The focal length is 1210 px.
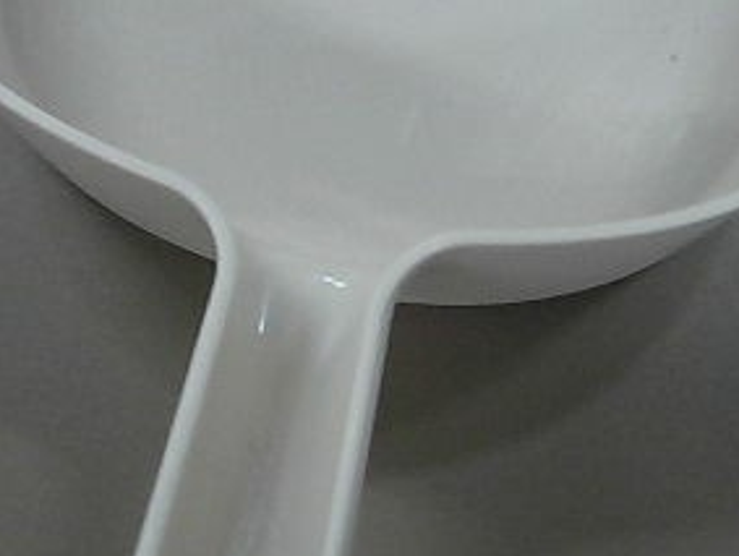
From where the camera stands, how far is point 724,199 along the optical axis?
230 mm

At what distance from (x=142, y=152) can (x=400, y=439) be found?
89mm

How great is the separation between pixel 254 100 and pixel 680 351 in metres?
0.114

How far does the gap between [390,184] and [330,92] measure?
0.027 meters

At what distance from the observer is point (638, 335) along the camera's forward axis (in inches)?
10.74

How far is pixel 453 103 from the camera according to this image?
0.289 meters

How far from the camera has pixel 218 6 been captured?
0.295 m

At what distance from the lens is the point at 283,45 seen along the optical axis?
0.293m

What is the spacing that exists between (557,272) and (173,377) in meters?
0.086

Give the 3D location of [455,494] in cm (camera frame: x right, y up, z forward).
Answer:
(1.8, -4.6, 25.9)

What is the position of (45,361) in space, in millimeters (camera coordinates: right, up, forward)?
(-70, -18, 265)

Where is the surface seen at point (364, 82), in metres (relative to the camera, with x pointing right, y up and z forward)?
(-0.001, 0.047, 0.290)

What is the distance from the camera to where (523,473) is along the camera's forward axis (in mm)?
261

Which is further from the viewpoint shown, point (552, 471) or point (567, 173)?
point (567, 173)

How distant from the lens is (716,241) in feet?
0.922

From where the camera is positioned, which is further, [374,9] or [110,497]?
[374,9]

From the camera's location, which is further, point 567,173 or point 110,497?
point 567,173

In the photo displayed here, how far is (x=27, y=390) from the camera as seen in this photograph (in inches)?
10.36

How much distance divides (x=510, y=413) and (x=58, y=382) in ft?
0.321

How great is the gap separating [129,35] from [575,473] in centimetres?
14.6

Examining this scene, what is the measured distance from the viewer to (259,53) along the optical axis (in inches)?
11.47
